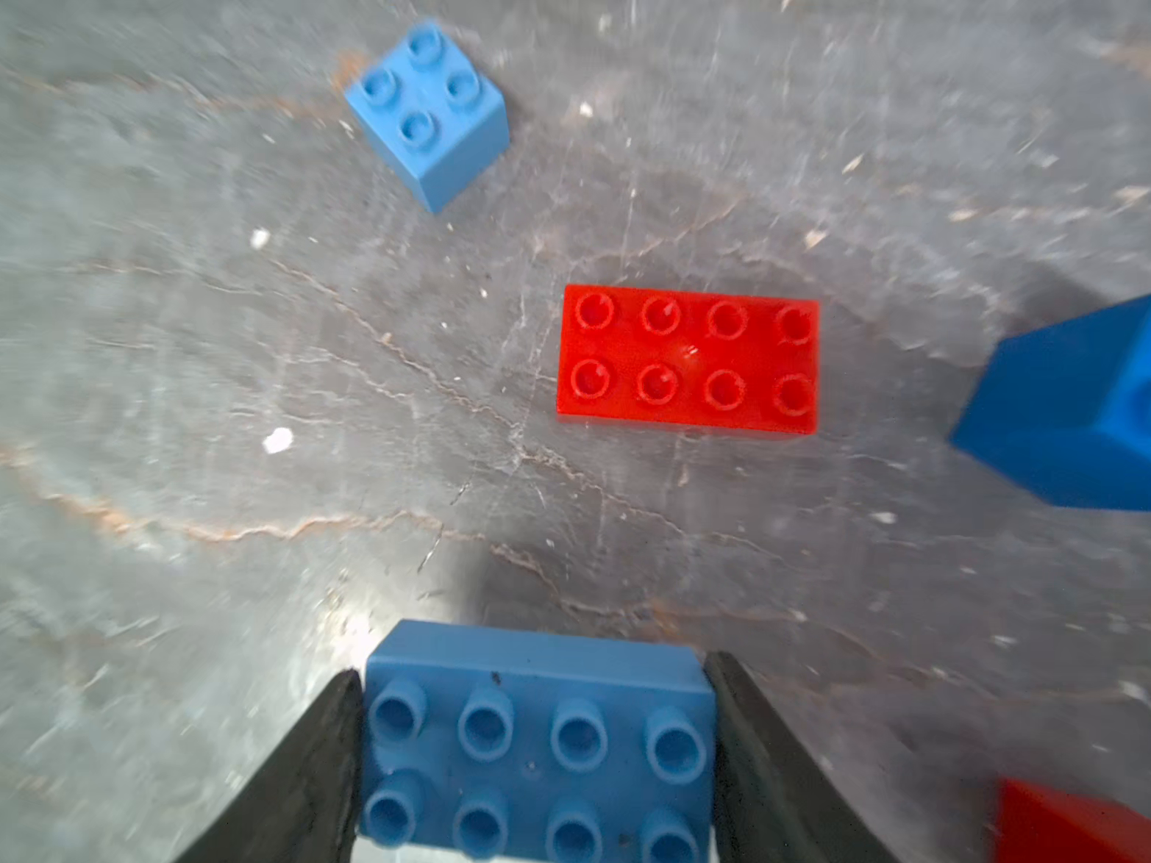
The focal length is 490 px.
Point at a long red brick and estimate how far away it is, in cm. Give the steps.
Pixel: (690, 357)
Edge pixels: (560, 350), (819, 368)
Apparent size = sqrt((819 - 560)**2 + (368 - 350)**2) = 260 px
True size ~ 6.5 cm
Depth = focal length * true size / apparent size = 490 * 6.5 / 260 = 12.2 cm
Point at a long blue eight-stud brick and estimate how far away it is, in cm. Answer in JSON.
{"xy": [537, 753], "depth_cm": 9.1}
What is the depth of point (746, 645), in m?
0.135
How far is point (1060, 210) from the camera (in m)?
0.143
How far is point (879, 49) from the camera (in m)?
0.151
